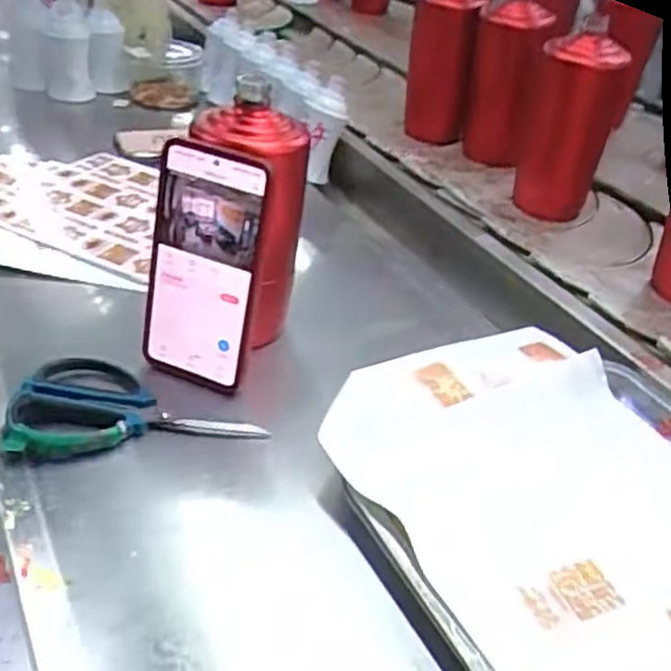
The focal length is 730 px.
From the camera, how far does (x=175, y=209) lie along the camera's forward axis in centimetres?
49.9

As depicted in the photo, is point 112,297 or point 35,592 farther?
point 112,297

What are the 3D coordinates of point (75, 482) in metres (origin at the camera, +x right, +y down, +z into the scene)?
(-0.160, 0.090, 0.450)

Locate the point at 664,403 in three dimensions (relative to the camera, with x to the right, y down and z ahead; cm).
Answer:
(24.6, 5.1, 53.8)

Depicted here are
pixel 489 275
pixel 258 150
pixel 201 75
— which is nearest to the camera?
pixel 258 150

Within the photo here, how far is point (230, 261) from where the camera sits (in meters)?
0.494

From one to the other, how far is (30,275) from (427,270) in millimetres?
383

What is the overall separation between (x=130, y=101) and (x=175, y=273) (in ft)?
2.024

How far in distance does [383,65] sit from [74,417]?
97.3cm

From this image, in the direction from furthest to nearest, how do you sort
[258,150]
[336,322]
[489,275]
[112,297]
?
[336,322] > [489,275] > [112,297] > [258,150]

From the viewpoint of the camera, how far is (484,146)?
909mm

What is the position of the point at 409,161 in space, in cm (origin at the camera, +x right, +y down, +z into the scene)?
(9.1, -21.4, 88.8)

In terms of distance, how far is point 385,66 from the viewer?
1.266 metres

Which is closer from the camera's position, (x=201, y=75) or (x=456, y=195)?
(x=456, y=195)

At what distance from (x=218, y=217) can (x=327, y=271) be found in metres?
0.347

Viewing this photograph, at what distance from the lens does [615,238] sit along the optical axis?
774 mm

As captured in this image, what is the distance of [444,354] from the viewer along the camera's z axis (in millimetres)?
539

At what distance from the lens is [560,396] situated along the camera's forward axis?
1.767ft

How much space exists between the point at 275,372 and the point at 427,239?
24.2 cm

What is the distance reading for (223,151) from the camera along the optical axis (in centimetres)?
48.1

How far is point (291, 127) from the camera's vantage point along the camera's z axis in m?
0.516

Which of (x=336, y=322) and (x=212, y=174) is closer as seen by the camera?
(x=212, y=174)

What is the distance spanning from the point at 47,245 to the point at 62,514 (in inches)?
12.78
